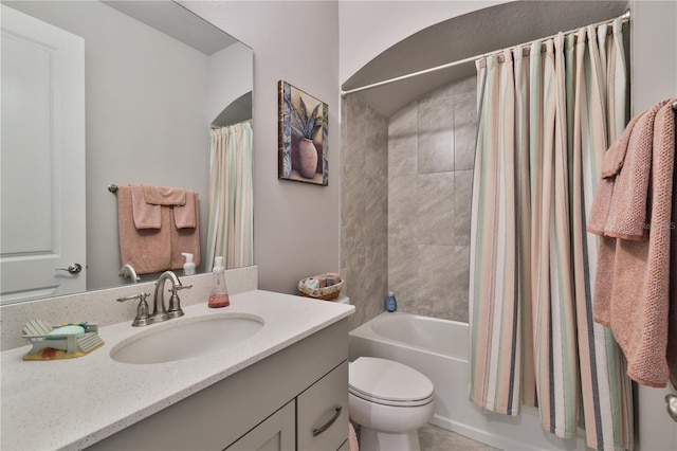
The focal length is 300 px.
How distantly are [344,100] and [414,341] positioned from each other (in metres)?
1.88

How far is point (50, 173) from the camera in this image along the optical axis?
77 cm

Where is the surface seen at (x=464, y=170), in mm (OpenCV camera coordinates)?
(952, -410, 2227)

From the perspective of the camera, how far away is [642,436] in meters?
1.19

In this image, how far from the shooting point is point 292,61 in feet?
5.17

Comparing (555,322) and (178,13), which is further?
(555,322)

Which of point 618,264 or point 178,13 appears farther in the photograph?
point 178,13

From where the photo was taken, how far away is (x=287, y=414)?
0.74 metres

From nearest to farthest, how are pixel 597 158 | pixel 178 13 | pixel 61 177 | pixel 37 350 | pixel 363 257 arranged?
pixel 37 350 < pixel 61 177 < pixel 178 13 < pixel 597 158 < pixel 363 257

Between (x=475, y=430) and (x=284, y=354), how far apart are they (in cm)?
153

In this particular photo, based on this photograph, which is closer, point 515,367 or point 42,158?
point 42,158

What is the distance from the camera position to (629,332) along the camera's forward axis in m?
0.75

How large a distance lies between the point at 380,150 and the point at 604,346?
182 cm

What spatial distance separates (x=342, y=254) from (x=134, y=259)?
125 centimetres

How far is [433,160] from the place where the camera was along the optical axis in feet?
7.74

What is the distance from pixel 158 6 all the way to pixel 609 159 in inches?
60.6

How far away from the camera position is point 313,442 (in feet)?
2.67

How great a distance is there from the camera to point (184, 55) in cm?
108

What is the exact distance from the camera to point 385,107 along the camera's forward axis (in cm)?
239

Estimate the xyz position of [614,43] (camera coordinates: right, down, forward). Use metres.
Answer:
(1.22, -0.80, 1.31)

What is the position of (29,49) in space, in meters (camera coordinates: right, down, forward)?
(-0.77, -0.44, 0.74)

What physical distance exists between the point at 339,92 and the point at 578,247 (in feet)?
5.17

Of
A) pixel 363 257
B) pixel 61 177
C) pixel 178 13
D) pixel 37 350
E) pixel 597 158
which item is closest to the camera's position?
pixel 37 350
